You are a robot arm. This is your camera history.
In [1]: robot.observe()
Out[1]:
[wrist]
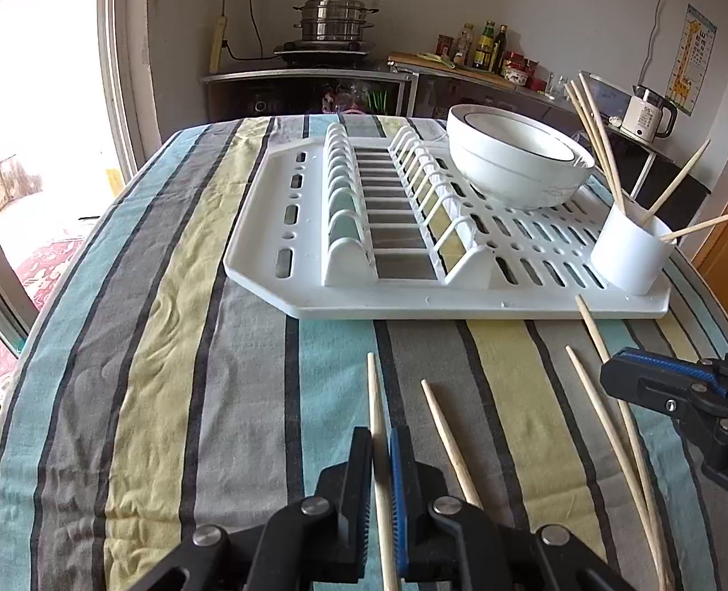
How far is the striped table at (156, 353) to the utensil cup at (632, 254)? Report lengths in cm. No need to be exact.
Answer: 35 cm
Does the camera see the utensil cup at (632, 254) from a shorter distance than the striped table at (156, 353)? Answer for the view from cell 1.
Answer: no
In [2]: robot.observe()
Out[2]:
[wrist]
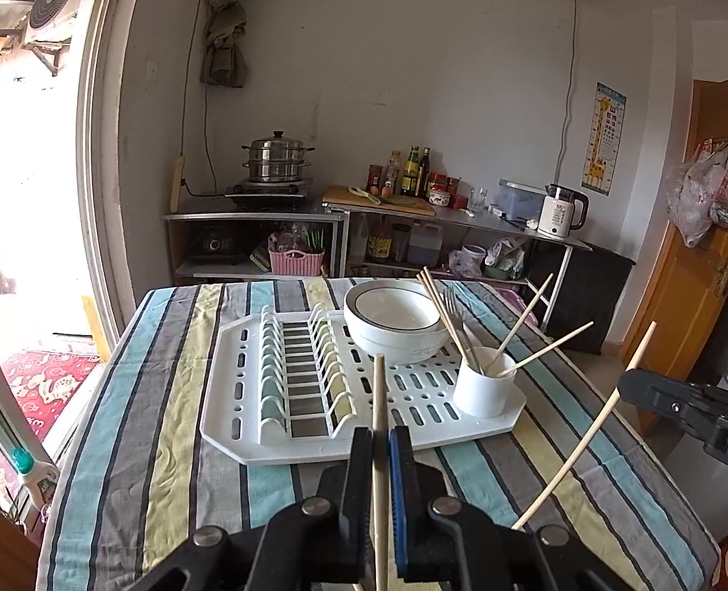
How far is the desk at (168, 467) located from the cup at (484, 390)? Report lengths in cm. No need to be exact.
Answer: 35 cm
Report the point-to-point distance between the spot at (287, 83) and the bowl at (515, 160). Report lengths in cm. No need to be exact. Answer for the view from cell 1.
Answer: 120 cm
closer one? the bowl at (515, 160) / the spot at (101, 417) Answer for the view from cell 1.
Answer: the spot at (101, 417)
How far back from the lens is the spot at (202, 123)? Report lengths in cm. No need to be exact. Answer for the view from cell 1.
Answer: 110 cm
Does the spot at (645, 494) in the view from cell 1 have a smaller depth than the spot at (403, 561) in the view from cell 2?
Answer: no
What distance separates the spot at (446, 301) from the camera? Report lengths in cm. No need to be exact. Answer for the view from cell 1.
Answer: 21 cm
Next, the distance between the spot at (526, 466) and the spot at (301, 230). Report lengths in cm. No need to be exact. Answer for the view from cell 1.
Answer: 21 cm
